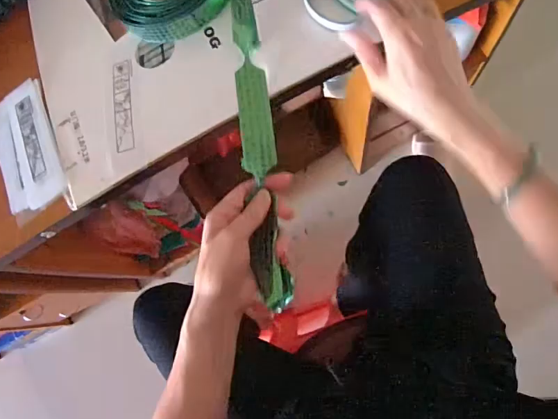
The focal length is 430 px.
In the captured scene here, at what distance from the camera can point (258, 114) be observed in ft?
1.279

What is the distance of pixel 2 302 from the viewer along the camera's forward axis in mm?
763

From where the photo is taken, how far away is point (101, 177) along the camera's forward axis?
0.406m

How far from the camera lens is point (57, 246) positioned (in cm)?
70.8

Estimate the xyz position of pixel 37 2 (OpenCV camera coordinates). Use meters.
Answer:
(-0.332, -0.277, 0.464)

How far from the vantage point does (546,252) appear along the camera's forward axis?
0.294 m

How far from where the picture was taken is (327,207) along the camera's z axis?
111.9 centimetres

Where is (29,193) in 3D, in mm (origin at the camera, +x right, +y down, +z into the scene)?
(-276, -14, 414)

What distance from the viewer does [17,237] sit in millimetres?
418

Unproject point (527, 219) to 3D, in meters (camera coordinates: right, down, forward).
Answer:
(0.196, 0.011, 0.295)

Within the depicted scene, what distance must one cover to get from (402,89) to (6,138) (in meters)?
0.441

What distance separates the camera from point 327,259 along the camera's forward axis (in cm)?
111.2

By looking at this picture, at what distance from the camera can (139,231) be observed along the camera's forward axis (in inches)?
34.22
